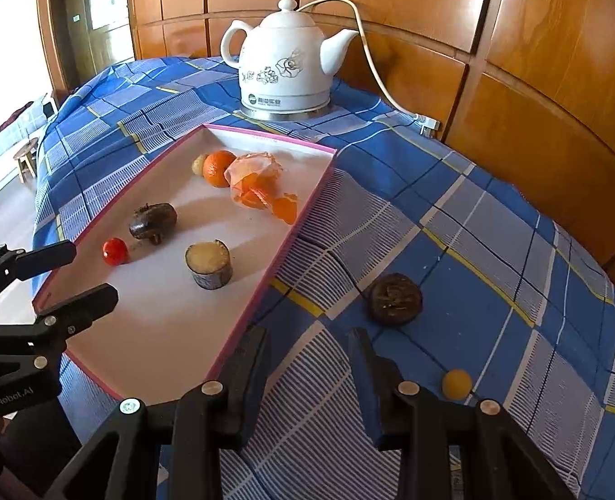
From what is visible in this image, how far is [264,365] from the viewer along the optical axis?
0.322 feet

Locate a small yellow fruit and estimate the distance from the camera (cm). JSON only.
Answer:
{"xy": [456, 383], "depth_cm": 16.6}

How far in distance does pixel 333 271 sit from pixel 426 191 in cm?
18.1

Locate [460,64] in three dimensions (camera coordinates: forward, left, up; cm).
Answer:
(31.9, -23.8, 29.5)

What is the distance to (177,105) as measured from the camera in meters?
0.421

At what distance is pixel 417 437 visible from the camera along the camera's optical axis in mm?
55

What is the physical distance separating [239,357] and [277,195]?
17.1 cm

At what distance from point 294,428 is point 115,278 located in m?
0.198

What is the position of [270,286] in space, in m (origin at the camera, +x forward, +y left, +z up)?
(0.223, 0.030, -0.029)

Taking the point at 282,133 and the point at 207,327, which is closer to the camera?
the point at 207,327

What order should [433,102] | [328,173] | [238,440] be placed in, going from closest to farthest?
[238,440] < [328,173] < [433,102]

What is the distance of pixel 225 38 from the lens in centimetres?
36.4

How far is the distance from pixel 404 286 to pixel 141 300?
0.214 metres

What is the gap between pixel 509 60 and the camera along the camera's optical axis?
25.2 cm

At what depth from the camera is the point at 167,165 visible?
29.2cm

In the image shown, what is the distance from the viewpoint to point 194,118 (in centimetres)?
40.3

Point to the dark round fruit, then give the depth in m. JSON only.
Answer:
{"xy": [395, 298], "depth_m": 0.201}

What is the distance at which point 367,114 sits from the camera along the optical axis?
0.434 m

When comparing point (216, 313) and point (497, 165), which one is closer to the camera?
point (216, 313)
